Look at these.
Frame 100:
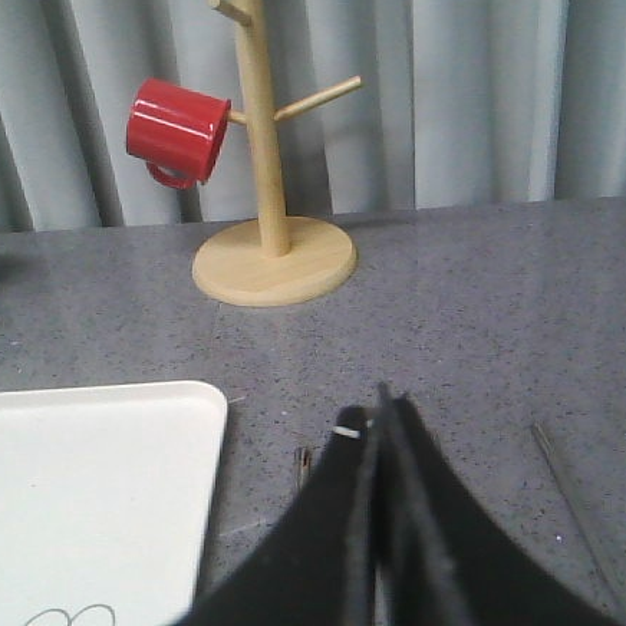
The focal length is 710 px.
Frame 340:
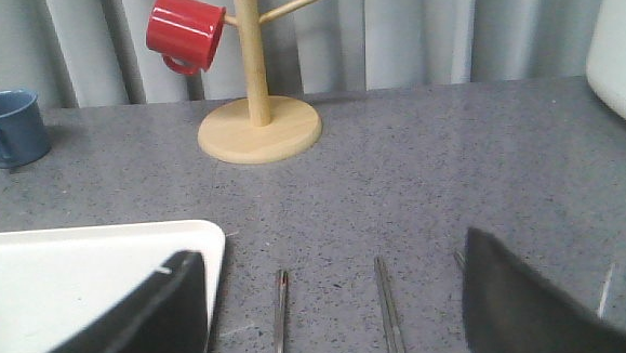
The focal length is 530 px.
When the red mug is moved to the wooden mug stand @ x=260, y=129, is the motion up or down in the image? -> down
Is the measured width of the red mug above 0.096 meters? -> no
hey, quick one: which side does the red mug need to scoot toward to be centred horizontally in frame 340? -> right
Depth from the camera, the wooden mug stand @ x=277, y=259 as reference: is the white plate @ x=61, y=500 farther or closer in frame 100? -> closer
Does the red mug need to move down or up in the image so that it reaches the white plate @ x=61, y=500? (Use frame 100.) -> down
